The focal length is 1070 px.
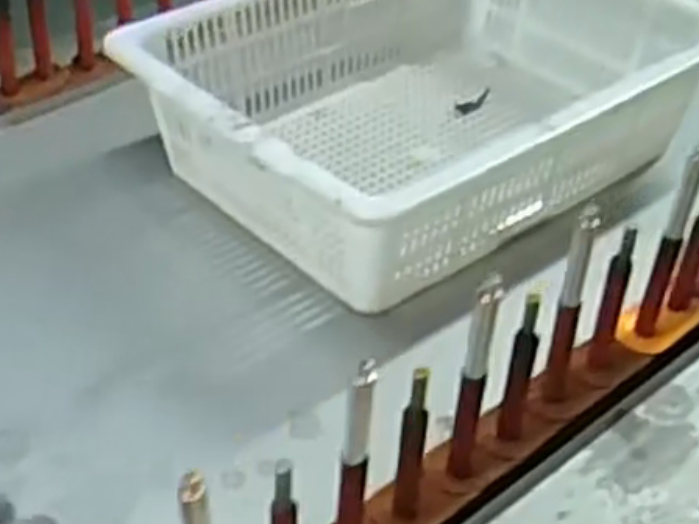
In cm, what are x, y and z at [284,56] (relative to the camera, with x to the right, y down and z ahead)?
(-6.7, -21.1, 112.7)

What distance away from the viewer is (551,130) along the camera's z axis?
87.2cm

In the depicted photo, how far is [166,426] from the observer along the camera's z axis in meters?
0.781

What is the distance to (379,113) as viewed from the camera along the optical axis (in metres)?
1.148

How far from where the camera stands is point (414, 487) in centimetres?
68.0

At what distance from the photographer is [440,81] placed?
118.9 centimetres

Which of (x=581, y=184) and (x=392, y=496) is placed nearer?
(x=392, y=496)

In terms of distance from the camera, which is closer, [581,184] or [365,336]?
[365,336]

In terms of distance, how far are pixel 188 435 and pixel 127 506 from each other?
0.237 ft

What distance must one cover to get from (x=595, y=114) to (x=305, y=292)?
0.935 feet

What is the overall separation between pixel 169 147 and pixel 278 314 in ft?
0.809

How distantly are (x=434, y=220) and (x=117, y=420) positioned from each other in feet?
0.966

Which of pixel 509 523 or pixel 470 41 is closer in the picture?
pixel 509 523

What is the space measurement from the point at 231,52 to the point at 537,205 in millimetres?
346

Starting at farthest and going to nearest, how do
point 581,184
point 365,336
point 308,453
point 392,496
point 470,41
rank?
point 470,41 → point 581,184 → point 365,336 → point 308,453 → point 392,496

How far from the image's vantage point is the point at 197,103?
34.45 inches

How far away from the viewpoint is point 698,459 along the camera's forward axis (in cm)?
78.3

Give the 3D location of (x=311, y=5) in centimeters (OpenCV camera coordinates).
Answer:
(-3.9, -26.1, 111.6)

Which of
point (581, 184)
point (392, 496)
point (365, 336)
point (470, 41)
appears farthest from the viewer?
point (470, 41)

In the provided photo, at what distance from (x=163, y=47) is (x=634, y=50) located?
0.485m

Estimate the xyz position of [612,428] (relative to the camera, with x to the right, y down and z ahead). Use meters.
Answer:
(0.197, 0.125, 0.803)

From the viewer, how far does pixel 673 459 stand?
2.563ft

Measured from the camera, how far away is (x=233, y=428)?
78.4 cm
